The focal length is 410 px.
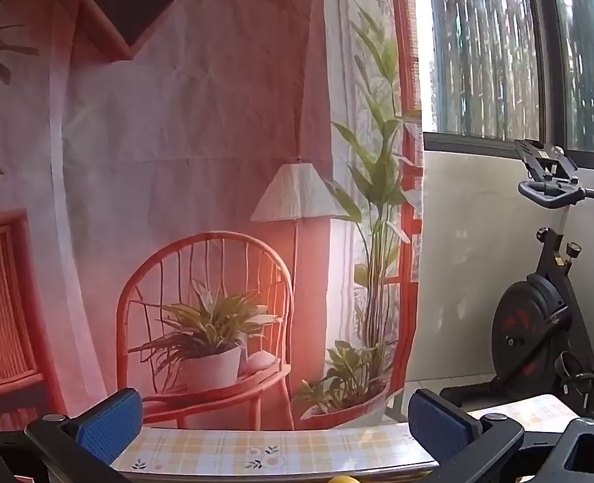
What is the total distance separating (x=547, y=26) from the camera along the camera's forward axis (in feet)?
5.056

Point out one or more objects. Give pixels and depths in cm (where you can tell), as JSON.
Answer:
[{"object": "window", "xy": [530, 31]}, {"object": "printed backdrop", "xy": [193, 169], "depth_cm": 74.2}, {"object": "exercise bike", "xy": [558, 307], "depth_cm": 117.3}]

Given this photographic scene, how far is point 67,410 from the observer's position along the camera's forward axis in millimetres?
635

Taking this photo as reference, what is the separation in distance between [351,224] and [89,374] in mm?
691

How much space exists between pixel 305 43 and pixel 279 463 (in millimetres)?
839

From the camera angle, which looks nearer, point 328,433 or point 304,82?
point 328,433

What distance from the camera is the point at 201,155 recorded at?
746mm

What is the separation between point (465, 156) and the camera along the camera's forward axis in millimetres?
1560

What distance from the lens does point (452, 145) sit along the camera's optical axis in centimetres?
160.3

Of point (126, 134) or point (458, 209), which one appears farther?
point (458, 209)

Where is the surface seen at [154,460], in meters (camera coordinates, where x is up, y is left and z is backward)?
(-0.346, 0.229, -0.569)

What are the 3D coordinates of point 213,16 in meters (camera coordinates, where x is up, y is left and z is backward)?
(0.442, 0.154, -0.711)

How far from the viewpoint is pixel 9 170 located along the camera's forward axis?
20.93 inches

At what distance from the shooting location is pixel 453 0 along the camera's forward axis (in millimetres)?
1592

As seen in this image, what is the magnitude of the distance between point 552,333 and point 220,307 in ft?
3.587

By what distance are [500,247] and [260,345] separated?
1.215 metres

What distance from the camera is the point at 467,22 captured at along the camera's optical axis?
161.9 cm

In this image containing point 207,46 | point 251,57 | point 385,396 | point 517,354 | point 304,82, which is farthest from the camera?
point 517,354
